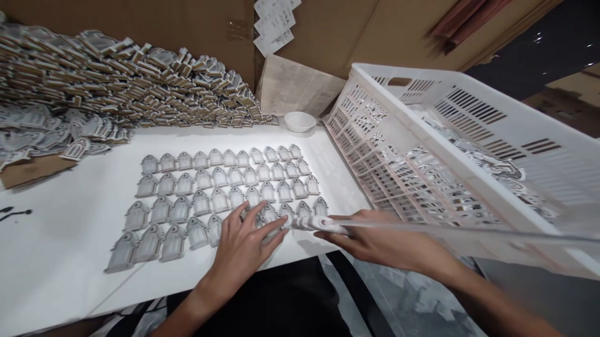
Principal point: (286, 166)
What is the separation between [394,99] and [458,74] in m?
0.387

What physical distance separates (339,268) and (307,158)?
16.51 inches

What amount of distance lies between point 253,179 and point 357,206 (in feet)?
0.955

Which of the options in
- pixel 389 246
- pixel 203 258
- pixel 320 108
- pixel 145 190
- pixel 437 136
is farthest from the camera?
pixel 320 108

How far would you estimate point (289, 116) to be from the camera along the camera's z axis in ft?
1.727

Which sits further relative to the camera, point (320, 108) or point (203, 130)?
point (320, 108)

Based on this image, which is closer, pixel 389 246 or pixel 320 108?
pixel 389 246

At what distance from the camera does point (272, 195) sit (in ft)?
1.219

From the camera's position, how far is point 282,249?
0.306 meters

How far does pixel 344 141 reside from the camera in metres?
0.484

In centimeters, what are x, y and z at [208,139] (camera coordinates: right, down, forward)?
(-24.2, -11.2, 45.8)

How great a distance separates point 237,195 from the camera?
0.358m

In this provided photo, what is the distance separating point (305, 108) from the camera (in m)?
0.551

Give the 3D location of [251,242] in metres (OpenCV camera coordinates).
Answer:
(-0.059, 0.171, 0.251)

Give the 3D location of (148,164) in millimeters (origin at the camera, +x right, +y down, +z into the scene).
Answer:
(-353, -8, 377)

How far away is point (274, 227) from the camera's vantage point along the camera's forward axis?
0.952 ft

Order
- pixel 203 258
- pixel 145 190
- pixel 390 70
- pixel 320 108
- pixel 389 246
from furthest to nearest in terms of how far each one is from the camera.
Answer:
1. pixel 320 108
2. pixel 390 70
3. pixel 145 190
4. pixel 203 258
5. pixel 389 246

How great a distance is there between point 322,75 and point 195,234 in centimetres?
61.6

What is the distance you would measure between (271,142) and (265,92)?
0.196m

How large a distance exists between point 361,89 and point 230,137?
1.337 feet

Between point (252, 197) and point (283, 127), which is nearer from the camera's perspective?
point (252, 197)

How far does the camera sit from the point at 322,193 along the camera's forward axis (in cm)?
40.1

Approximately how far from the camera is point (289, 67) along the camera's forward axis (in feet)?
1.307
